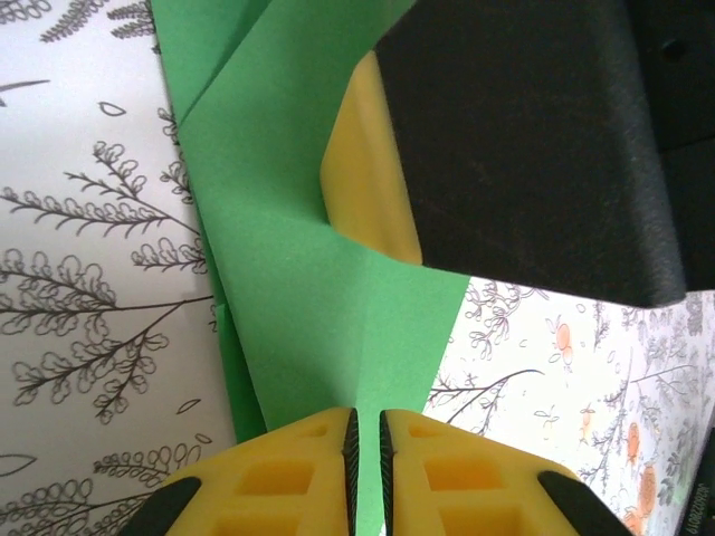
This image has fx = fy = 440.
how far left right up down to get on the bright green paper sheet near [343, 326]
(Unit: cm) Leave out the unit. Use signs: + is right and up. -> (-0.7, 0.9)
